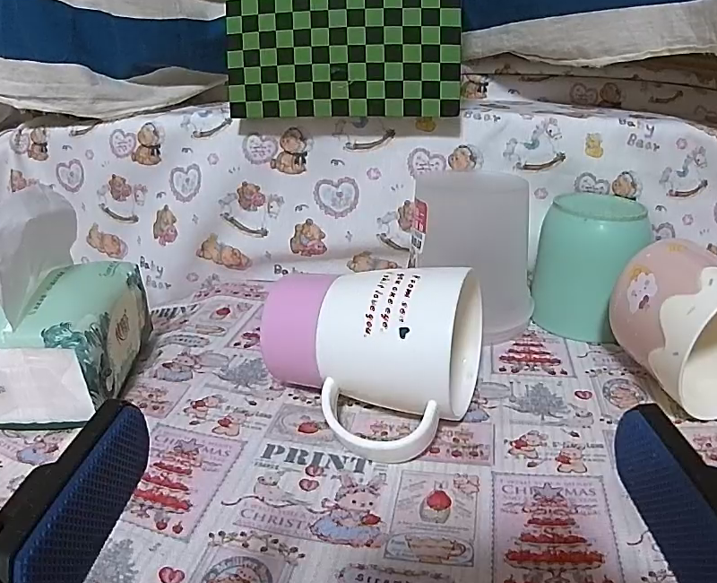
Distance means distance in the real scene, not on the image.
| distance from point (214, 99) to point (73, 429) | 32.2cm |
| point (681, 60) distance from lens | 45.7cm |
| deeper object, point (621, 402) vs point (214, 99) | point (214, 99) |
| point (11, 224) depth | 26.6cm |
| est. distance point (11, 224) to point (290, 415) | 19.2cm |
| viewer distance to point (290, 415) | 29.7cm |
